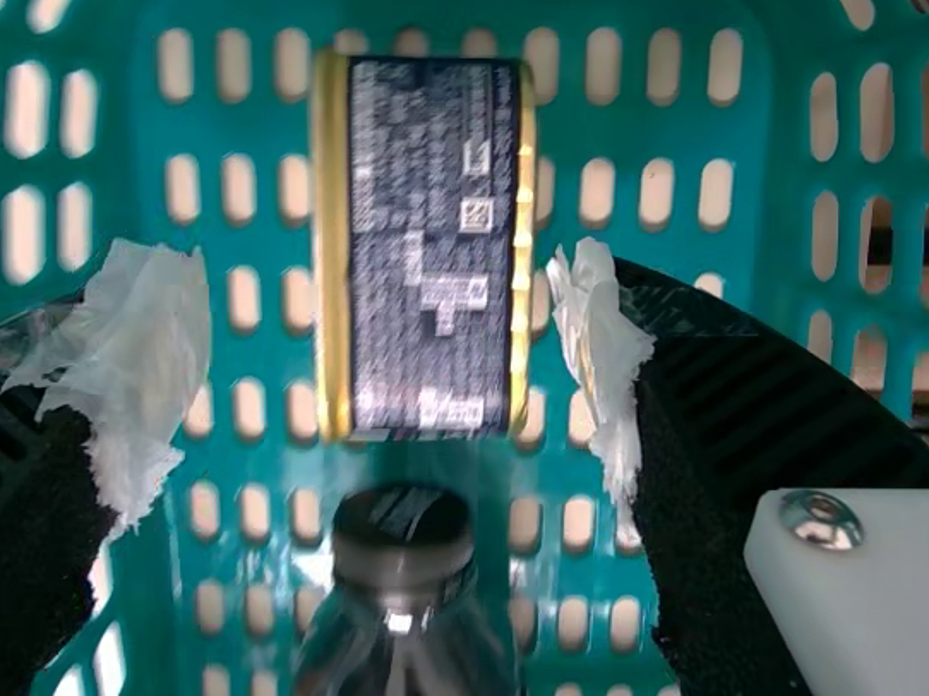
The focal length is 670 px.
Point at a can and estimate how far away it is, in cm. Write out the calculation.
Pixel: (425, 252)
Opposite edges: (424, 59), (424, 434)
Span in pixels = 434 - 59 = 375 px
Actual span ≈ 8.8 cm
Distance = focal length × actual span / span in pixels = 670 × 8.8 / 375 = 15.7 cm
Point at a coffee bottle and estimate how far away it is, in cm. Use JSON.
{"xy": [403, 612], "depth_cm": 17.3}
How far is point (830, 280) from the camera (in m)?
0.17
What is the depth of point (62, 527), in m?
0.09
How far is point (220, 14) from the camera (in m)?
0.20
